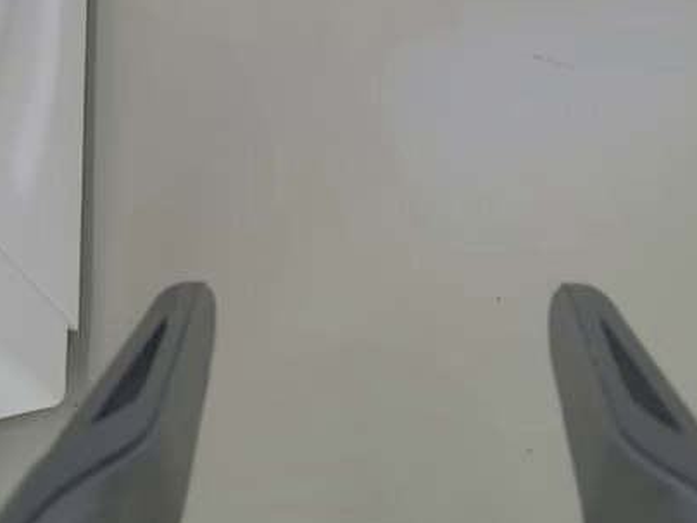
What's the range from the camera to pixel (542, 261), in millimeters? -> 408 millimeters
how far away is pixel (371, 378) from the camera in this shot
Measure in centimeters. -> 39.7 centimeters
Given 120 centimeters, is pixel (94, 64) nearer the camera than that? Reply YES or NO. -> YES
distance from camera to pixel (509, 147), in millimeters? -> 443 millimeters
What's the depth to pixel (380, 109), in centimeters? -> 47.5 centimeters
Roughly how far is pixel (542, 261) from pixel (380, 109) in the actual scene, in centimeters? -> 13.2 centimeters
